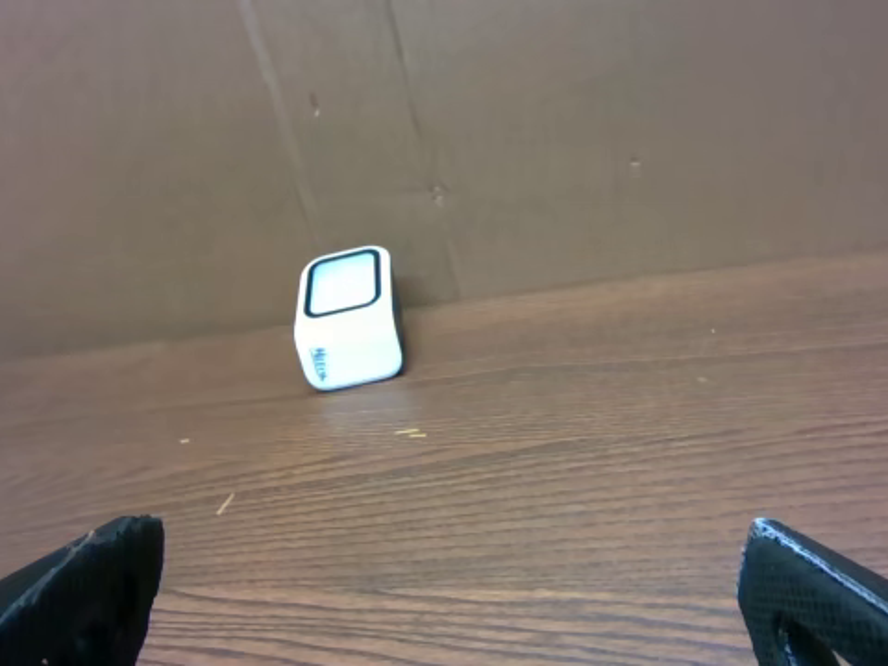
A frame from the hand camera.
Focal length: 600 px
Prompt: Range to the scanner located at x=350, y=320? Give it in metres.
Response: 0.526 metres

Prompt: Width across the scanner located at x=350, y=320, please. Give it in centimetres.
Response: 9.3 centimetres

